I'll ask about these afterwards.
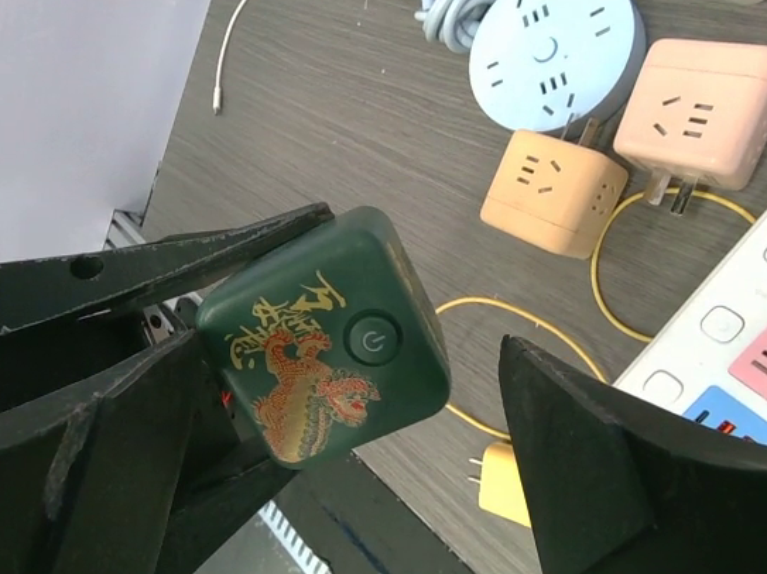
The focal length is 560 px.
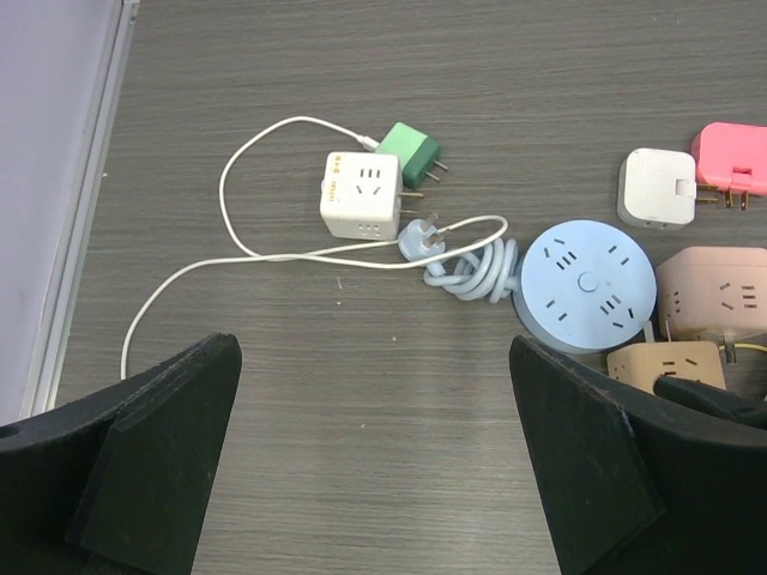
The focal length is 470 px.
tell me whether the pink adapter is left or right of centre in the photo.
Right.
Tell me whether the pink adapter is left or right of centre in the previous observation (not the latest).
Right.
